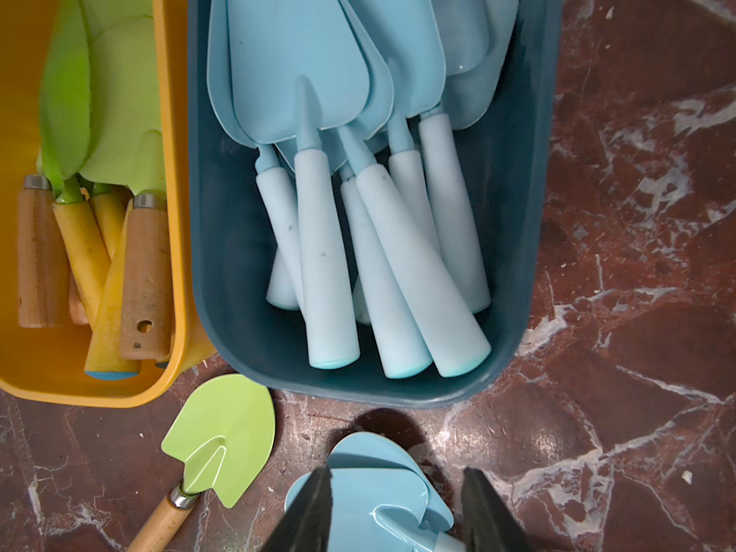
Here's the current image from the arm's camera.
<question>Is the gripper more to the left than the light wooden handle at pixel (146, 330) is? Reply YES or NO.</question>
<answer>NO</answer>
<question>Is the white handle at pixel (449, 197) leftward or rightward of the gripper?</question>
<answer>right</answer>
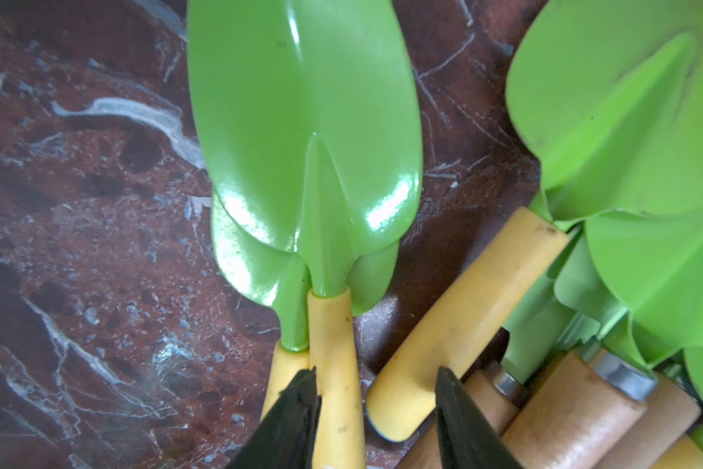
<question>Is the gripper more to the left than the green shovel at pixel (301, 71) is? Reply YES or NO.</question>
<answer>NO</answer>
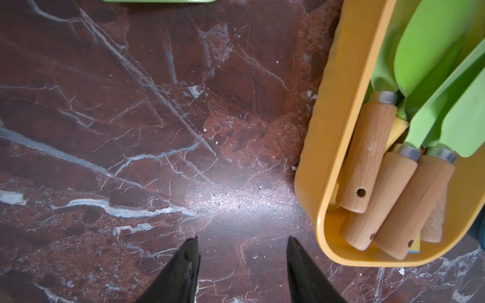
<question>Is the gripper more to the left than the yellow box at pixel (366, 16) is? Reply YES or NO.</question>
<answer>YES</answer>
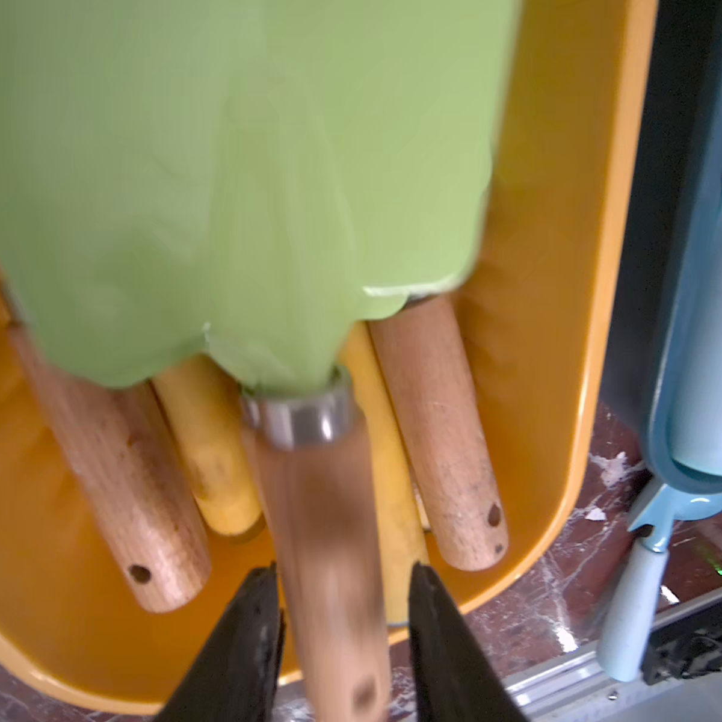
<question>Is the gripper more to the left than the light wooden handle at pixel (418, 337) is? Reply YES or NO.</question>
<answer>YES</answer>
